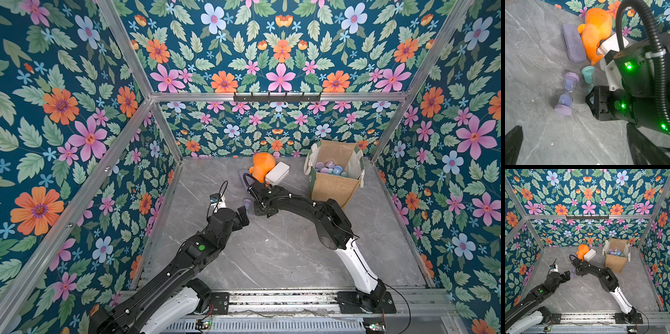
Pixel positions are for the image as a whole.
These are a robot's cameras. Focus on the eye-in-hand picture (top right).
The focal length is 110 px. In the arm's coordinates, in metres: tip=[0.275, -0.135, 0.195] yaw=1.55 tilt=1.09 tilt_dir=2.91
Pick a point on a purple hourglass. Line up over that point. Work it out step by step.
Purple hourglass: at (566, 93)
Spot straight below the gripper: (546, 139)
Gap right in the picture ~ 0.037 m
Gap up in the picture ~ 0.101 m
Picture right, in the arm's axes = (cos(yaw), sin(yaw)) = (cos(1.55), sin(1.55)) = (0.021, 1.000)
Picture up, in the arm's axes = (-sin(yaw), cos(yaw)) = (-1.000, 0.021)
Move = gap right * picture right + gap up * picture up = 0.037 * (0.021, 1.000) + 0.101 * (-1.000, 0.021) = (-0.100, 0.039) m
Goal = tip + move = (0.275, -0.135) + (-0.100, 0.039) = (0.175, -0.096) m
Length of the move = sqrt((-0.100)**2 + 0.039**2) = 0.107 m
Lined up before the move (within 0.02 m)? 0.107 >= 0.02, so no
